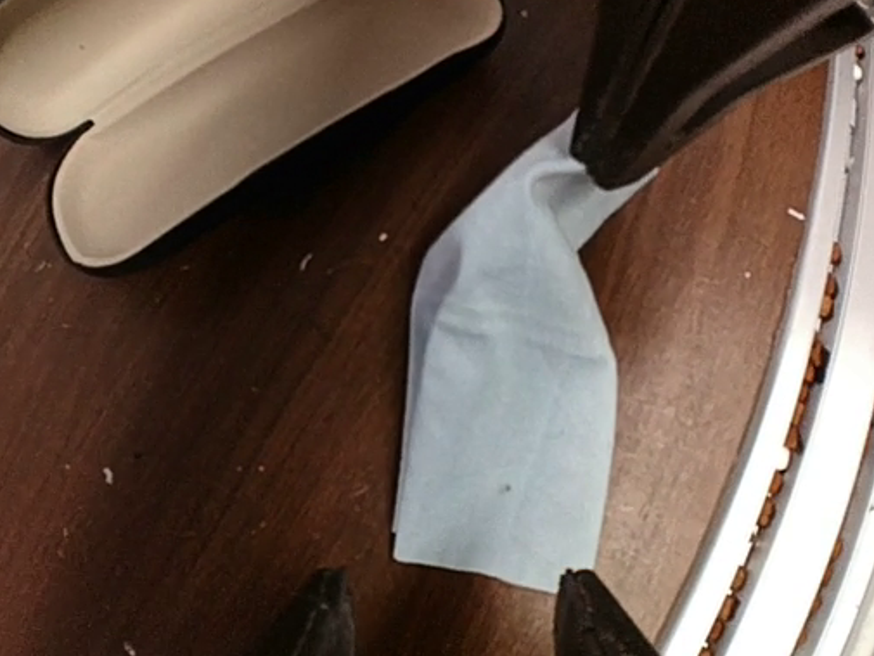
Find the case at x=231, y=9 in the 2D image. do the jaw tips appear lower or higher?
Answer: The jaw tips are lower in the 2D image.
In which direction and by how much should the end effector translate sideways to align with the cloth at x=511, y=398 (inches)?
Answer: Around 0.6 in to the right.
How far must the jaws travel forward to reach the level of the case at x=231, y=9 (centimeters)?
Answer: That'd be 12.7 cm.
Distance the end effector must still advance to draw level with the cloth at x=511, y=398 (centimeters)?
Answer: 5.7 cm along the approach axis.
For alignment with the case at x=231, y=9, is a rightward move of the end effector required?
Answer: nope
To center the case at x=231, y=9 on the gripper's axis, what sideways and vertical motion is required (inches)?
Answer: Go 2.9 in to the left and 4.1 in up.
